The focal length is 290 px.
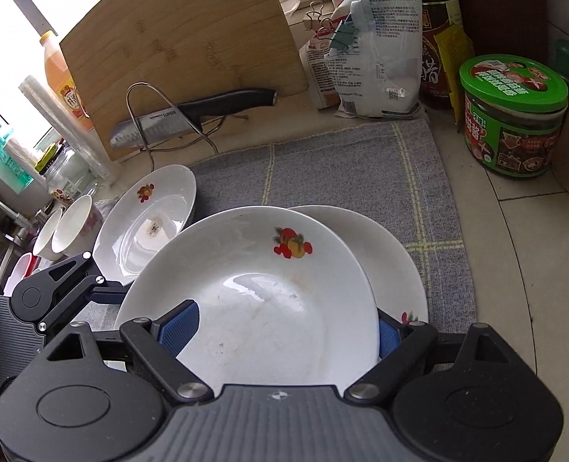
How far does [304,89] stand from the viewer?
301 millimetres

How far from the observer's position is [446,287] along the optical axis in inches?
6.81

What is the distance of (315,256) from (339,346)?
0.156 feet

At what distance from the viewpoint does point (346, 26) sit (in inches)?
9.02

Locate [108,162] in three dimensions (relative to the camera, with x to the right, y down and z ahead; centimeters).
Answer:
(-34.5, -13.8, 48.8)

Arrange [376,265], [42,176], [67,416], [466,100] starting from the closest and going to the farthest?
[67,416]
[376,265]
[466,100]
[42,176]

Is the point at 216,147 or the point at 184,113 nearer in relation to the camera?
the point at 184,113

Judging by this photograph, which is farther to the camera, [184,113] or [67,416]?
[184,113]

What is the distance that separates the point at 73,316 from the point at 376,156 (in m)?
0.299

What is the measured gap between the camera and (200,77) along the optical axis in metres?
0.312

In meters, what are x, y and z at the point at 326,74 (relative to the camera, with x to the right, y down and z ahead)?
(0.051, -0.187, 0.311)

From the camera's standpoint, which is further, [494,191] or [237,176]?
[237,176]

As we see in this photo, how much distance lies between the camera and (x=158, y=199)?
0.372 m

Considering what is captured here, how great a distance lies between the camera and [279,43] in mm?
271

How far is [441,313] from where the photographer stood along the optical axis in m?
0.165

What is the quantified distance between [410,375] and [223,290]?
0.134 meters

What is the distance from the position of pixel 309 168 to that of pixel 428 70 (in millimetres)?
168

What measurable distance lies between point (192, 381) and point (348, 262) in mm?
90

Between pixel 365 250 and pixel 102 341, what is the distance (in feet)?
0.483

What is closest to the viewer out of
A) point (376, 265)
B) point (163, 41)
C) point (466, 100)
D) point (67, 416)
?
point (67, 416)

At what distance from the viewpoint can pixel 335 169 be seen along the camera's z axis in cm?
28.0

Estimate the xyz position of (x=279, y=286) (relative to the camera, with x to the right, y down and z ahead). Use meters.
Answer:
(-0.003, 0.031, 0.162)

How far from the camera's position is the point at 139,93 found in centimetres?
33.6
